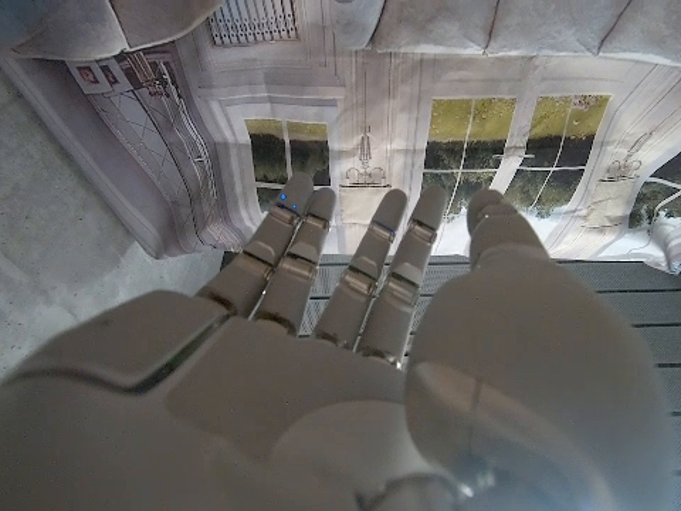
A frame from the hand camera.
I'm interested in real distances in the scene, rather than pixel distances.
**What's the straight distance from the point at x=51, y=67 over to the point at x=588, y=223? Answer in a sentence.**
The distance separating the point at x=51, y=67 and the point at x=588, y=223 is roughly 1088 millimetres.

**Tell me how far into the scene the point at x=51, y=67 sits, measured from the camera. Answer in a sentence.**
Along the camera's viewing axis, the point at x=51, y=67 is 558 millimetres out.

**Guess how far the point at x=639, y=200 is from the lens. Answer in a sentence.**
The camera sees the point at x=639, y=200 at a depth of 682 millimetres.

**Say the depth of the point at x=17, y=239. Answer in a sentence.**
The range from the camera to the point at x=17, y=239 is 640 millimetres.

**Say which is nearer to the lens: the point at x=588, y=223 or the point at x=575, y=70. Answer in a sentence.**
Checking the point at x=588, y=223 against the point at x=575, y=70, the one with less depth is the point at x=575, y=70.

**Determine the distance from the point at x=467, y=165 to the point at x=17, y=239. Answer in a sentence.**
The distance separating the point at x=467, y=165 and the point at x=17, y=239 is roughly 870 millimetres.

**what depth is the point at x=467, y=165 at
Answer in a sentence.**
In camera coordinates, the point at x=467, y=165 has a depth of 621 millimetres.

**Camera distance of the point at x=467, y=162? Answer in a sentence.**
The range from the camera to the point at x=467, y=162 is 617 millimetres.

